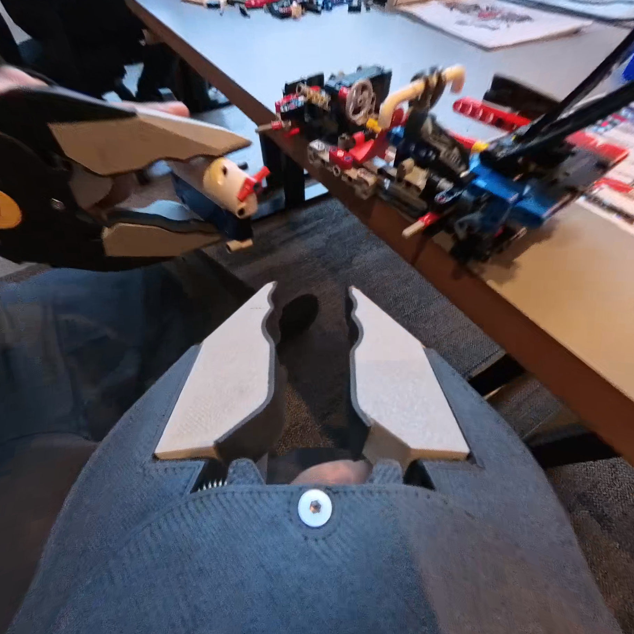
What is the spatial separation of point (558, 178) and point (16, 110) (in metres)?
0.26

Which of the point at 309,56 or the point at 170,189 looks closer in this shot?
the point at 309,56

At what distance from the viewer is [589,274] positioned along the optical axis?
0.17 metres

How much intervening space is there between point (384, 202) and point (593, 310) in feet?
0.47

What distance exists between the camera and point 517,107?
17.6cm

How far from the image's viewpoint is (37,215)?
6.09 inches

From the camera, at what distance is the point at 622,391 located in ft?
0.43

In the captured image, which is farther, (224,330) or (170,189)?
(170,189)

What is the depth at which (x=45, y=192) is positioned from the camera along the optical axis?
14.9cm

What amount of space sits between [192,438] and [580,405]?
18.9cm

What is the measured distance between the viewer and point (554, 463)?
627 mm

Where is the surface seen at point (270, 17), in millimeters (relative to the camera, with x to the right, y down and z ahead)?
(-82, -531, 490)

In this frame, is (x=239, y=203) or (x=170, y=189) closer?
(x=239, y=203)

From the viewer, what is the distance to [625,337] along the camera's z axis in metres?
0.15

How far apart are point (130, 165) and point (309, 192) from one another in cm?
123.6

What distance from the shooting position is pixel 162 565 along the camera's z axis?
43mm

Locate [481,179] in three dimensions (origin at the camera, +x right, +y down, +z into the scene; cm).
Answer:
(8.3, -6.9, 14.1)

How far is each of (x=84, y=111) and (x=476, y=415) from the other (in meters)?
0.21

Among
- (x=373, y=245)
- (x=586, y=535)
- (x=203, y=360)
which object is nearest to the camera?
(x=203, y=360)

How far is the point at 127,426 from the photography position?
0.221 ft

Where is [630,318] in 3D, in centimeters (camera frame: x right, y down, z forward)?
(16.8, 0.0, 15.2)

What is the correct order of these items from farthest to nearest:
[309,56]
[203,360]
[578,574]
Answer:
[309,56]
[203,360]
[578,574]

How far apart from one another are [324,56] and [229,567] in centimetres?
51.8
